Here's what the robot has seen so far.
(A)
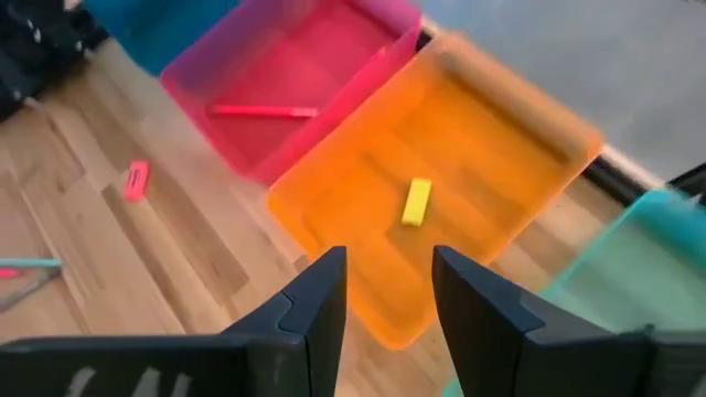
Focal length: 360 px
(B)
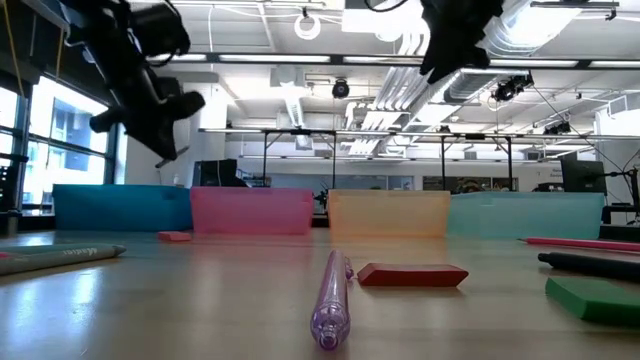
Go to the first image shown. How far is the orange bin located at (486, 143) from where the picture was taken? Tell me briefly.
It's 382mm away.

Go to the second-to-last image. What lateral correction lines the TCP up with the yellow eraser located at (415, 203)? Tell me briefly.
Probably 45mm right.

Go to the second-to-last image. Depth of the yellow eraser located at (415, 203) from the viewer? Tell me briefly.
Its depth is about 368mm.

